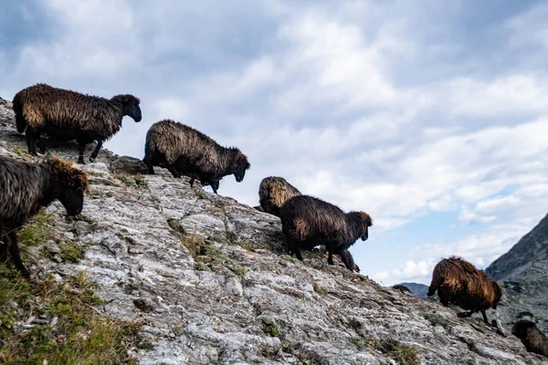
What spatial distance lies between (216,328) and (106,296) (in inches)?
62.1

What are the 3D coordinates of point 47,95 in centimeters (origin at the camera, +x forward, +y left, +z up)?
(1225, 650, 251)

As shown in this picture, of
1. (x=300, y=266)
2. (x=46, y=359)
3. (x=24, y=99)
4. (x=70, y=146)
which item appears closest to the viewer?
(x=46, y=359)

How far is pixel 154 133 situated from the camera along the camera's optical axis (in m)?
14.2

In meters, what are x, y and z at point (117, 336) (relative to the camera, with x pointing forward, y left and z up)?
(5.00, 1.84, -1.81)

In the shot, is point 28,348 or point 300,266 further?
point 300,266

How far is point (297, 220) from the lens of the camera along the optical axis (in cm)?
1111

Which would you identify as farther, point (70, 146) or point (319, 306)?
point (70, 146)

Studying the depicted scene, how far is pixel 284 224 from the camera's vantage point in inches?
446

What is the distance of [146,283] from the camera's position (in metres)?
6.59

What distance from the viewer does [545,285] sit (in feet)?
57.9

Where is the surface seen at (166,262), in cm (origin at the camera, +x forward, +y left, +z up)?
(751, 189, -141)

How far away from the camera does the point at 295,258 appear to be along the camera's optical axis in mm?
10672

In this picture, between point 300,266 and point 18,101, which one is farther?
point 18,101

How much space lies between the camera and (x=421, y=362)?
7320 mm

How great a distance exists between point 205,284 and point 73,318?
2.55 meters

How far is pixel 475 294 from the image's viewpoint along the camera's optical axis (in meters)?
11.8

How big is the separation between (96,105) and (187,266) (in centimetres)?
841

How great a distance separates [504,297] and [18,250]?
54.1 feet

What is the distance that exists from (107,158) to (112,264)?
891 cm

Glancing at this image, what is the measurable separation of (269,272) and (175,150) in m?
7.29

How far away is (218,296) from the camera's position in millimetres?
7098

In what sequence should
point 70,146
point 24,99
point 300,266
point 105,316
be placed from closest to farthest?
point 105,316 → point 300,266 → point 24,99 → point 70,146
